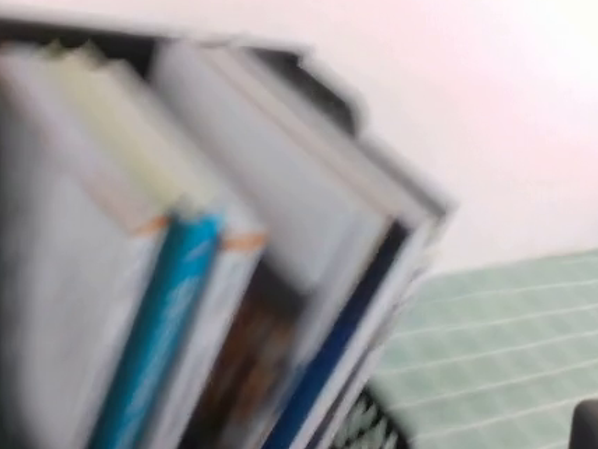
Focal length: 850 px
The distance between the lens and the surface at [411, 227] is 39 cm.
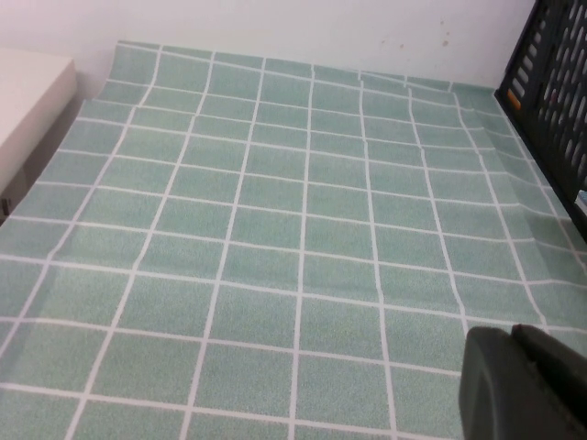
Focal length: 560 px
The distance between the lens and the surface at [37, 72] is 54 cm.
